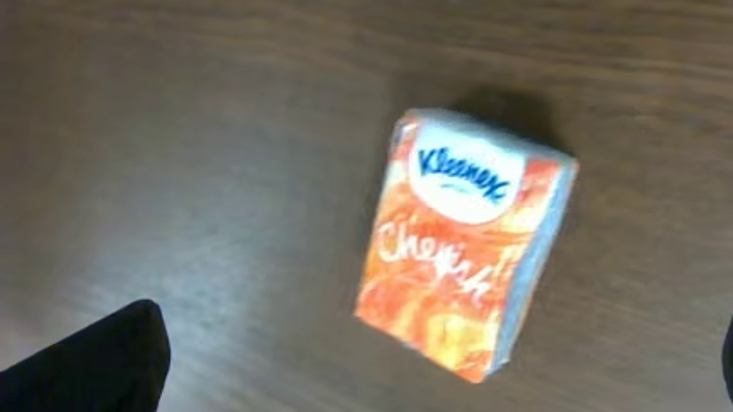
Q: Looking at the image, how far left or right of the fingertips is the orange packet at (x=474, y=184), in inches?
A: right by 0.4 inches
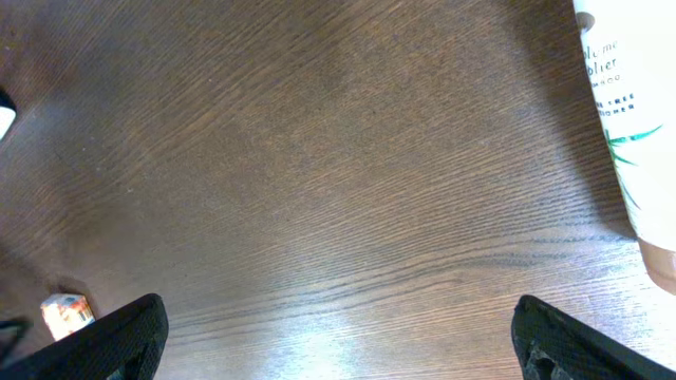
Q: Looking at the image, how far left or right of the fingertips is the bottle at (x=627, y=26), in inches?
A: right by 4.0 inches
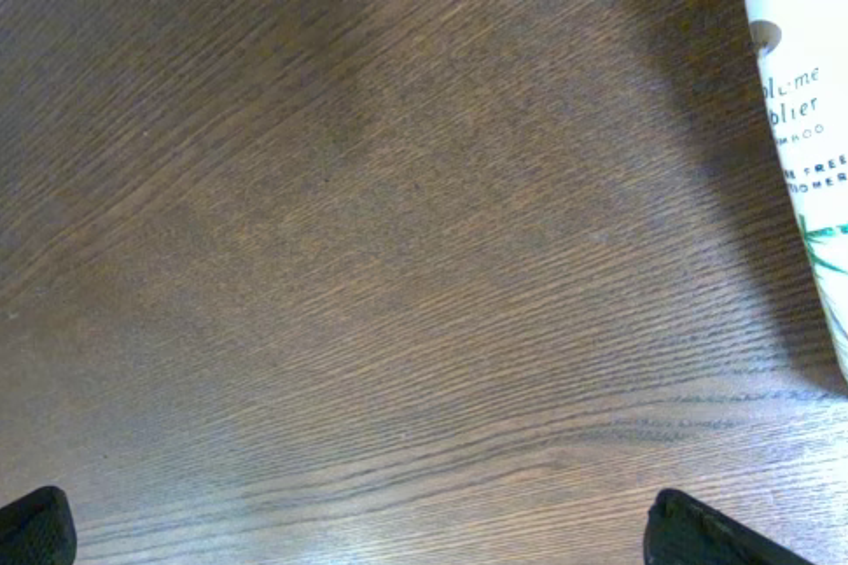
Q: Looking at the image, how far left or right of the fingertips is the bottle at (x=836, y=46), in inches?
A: right by 4.0 inches
